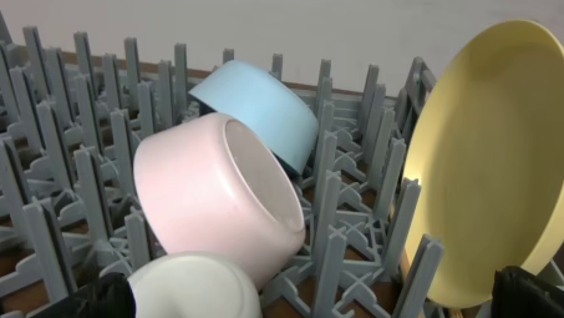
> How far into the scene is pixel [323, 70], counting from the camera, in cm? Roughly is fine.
About 47 cm from the camera.
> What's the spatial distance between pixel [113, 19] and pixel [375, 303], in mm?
Close to 541 mm.
